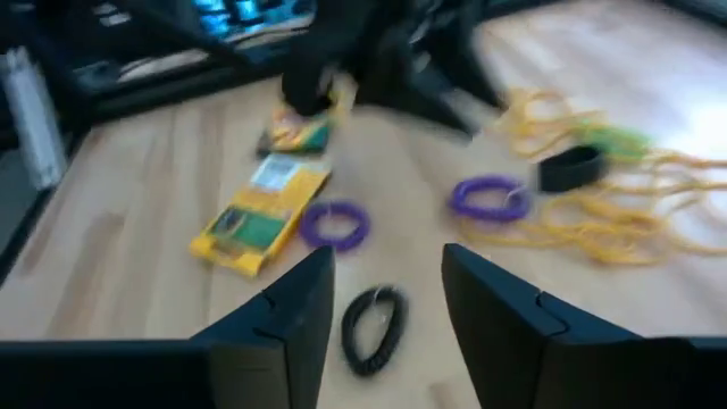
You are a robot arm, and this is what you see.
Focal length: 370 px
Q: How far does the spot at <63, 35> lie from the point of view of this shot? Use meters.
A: 0.444
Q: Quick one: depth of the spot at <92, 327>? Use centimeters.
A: 26.8
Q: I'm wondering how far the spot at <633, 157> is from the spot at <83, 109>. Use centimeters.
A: 59.8
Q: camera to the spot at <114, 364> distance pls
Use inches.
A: 1.3
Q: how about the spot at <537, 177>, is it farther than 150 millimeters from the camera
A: yes
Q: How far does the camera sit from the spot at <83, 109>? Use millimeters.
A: 468
